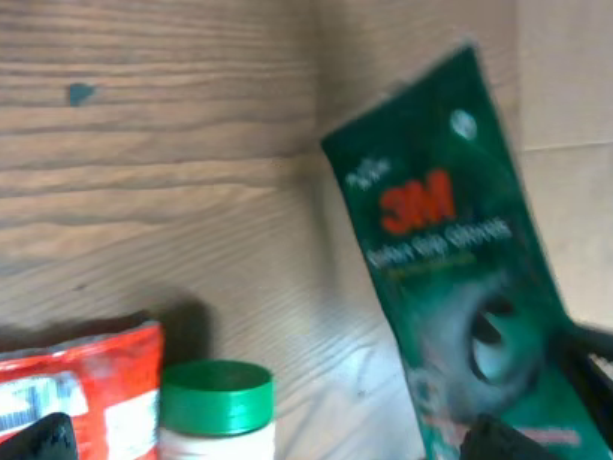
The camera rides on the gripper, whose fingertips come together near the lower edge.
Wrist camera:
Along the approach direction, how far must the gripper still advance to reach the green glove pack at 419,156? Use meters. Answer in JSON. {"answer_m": 0.236}
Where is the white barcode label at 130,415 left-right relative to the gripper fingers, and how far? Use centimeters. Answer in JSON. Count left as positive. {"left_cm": 6.6}
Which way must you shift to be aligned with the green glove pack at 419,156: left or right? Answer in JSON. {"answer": "right"}
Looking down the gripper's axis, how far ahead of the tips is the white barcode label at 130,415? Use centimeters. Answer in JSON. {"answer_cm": 11.2}
